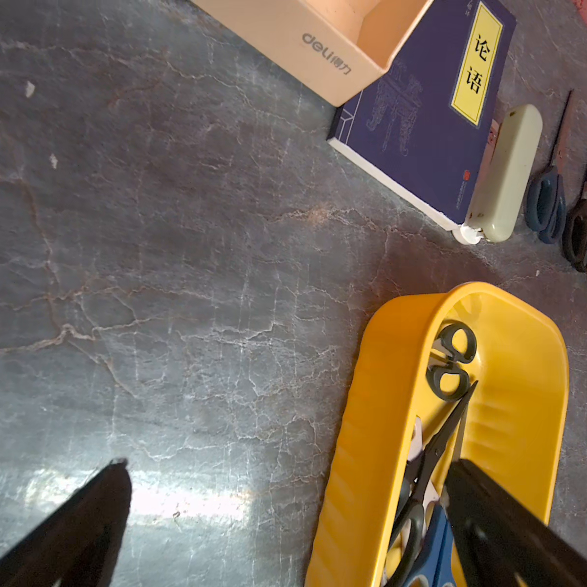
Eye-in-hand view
> A scanner reads this picture one horizontal line at a time, beginning with the top line. Which of the dark-handled scissors @ (420, 467) or the heaped scissors @ (544, 213) does it reach first?
the heaped scissors
> If the heaped scissors @ (544, 213) gets towed away from the middle of the image, which side goes first, left or right?
right
> Is pulling the heaped scissors @ (544, 213) to the left in the photo a way to move it away from the dark-handled scissors @ (420, 467)?
no
> Would pushing the dark-handled scissors @ (420, 467) toward the gripper mean moving it leftward in the camera's view?
yes
